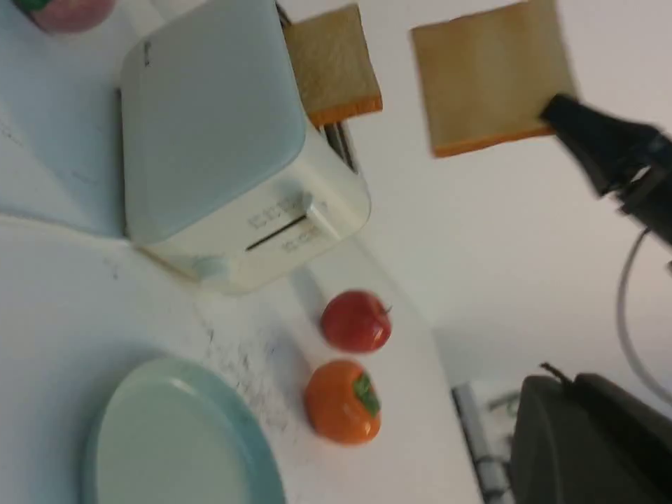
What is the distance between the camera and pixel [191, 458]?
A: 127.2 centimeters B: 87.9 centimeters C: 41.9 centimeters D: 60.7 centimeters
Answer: C: 41.9 centimeters
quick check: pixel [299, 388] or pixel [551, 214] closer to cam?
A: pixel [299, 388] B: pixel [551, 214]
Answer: A: pixel [299, 388]
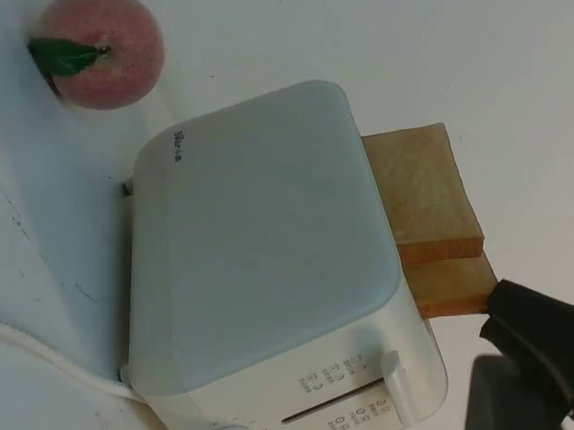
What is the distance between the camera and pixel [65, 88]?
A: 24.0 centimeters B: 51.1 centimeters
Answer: B: 51.1 centimeters
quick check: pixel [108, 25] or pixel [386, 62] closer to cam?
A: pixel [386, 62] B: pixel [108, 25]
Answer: B: pixel [108, 25]
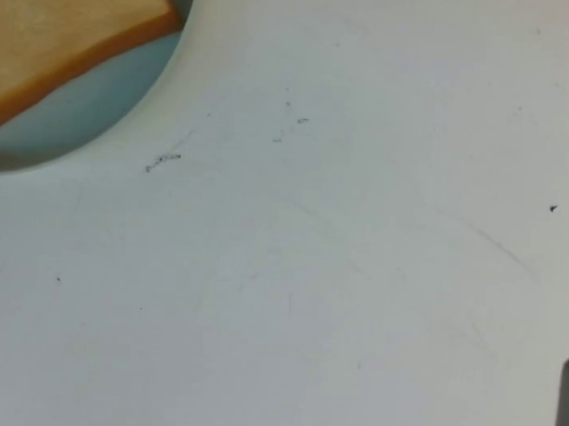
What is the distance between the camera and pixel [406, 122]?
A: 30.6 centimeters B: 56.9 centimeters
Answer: A: 30.6 centimeters
